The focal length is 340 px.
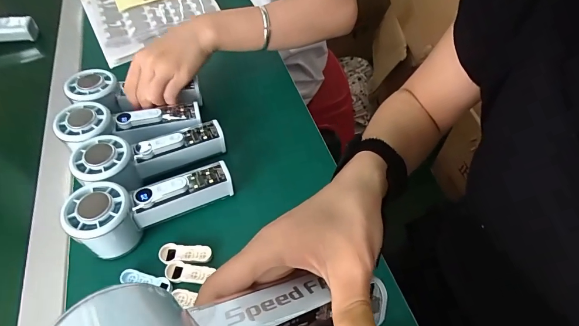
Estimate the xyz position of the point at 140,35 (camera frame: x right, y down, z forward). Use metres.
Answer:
(-0.237, -0.203, 0.539)

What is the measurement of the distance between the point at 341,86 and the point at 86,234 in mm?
723

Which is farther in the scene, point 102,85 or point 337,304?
point 102,85

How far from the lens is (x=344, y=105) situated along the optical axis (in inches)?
36.18

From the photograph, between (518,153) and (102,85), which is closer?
(518,153)

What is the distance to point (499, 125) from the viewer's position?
9.26 inches

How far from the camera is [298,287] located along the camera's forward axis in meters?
0.17

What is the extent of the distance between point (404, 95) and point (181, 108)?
256mm

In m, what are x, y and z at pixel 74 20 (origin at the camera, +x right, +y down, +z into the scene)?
(-0.404, -0.267, 0.634)

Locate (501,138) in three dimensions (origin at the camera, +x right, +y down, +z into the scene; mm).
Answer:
(146, -17, 232)

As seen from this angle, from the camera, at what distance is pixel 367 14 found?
138.2 cm

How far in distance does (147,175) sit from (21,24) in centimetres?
42.3

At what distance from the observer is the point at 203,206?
361mm

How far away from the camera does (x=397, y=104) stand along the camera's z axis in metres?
0.32

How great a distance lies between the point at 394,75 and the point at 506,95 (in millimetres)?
924

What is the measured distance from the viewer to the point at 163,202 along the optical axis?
0.33 m

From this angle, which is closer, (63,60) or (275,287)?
(275,287)

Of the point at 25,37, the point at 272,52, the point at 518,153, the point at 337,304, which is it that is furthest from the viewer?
the point at 25,37

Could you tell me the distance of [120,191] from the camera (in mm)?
318

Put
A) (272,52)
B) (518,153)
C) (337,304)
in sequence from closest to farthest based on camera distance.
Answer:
(337,304) < (518,153) < (272,52)

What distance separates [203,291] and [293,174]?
25.1 cm

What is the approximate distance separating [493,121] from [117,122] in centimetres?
37.0

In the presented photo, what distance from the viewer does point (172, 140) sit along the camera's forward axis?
1.216ft
